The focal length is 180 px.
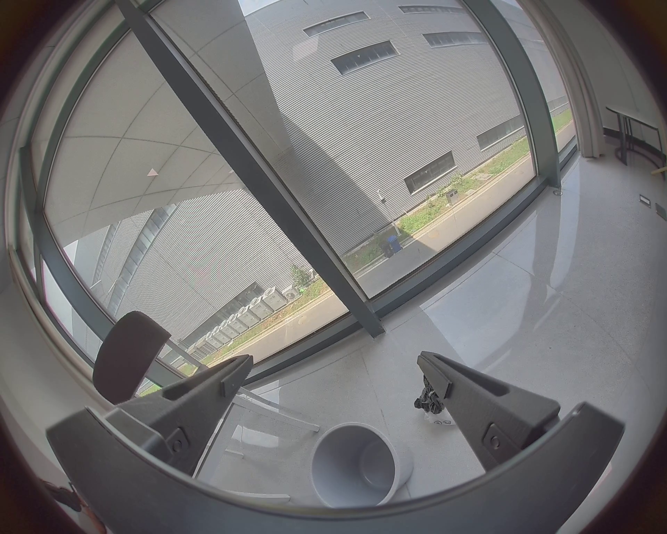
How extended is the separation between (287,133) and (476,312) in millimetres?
936

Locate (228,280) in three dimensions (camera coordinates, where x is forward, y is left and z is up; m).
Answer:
(0.732, 0.464, -0.057)

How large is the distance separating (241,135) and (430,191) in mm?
723

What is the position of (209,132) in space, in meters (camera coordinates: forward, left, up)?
(0.350, 0.332, 0.362)

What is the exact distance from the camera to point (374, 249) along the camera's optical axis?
0.764 metres

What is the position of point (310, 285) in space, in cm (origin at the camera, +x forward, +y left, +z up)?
(80.2, 10.1, -7.8)

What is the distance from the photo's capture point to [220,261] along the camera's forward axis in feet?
2.250

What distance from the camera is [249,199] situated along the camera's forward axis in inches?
23.60

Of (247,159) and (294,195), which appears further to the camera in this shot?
(294,195)

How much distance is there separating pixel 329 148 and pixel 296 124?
14.0 centimetres

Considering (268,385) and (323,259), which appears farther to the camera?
(268,385)

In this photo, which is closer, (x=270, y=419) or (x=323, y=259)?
(x=323, y=259)

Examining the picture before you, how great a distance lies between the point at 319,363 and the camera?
2.736 feet

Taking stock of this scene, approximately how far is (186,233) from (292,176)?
0.491 m

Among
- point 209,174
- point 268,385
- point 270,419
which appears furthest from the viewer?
point 268,385

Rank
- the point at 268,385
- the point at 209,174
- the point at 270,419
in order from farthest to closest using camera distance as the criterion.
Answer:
the point at 268,385 → the point at 270,419 → the point at 209,174

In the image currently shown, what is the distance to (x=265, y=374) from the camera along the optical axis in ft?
3.073

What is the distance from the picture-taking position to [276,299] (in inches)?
31.96

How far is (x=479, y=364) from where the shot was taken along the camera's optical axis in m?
0.442

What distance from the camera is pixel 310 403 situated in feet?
2.238

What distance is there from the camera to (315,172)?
58.7cm

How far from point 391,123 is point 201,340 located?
1.407 metres

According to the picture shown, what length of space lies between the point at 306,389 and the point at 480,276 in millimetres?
944
